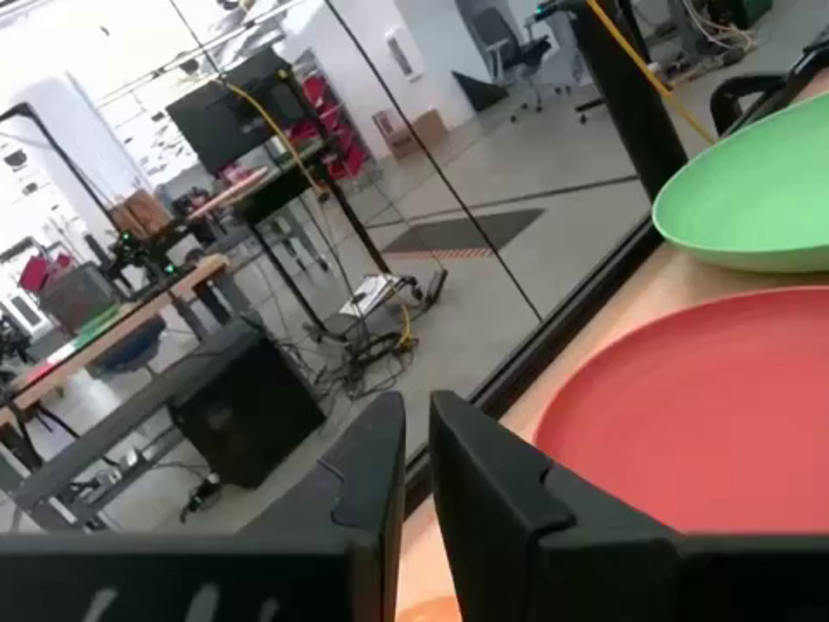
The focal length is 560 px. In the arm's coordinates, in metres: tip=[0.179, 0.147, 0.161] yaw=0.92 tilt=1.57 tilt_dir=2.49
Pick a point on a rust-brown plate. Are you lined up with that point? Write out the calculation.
Rust-brown plate: at (752, 415)
Going straight down, the gripper lands: below the image
Error right in the image ≈ 0.102 m
Error up in the image ≈ 0.129 m
Image right, in the arm's axes = (cos(yaw), sin(yaw)) = (cos(0.92), sin(0.92)) = (0.606, 0.796)
Image up, in the arm's axes = (-sin(yaw), cos(yaw)) = (-0.796, 0.606)
Move = error right × image right + error up × image up = 0.102 × (0.606, 0.796) + 0.129 × (-0.796, 0.606) = (-0.041, 0.159) m
New position = tip + move = (0.179, 0.147) + (-0.041, 0.159) = (0.138, 0.306) m
Length of the move = √((-0.041)² + 0.159²) = 0.164 m
Lined up (within 0.02 m)? 0.164 ≥ 0.02, so no
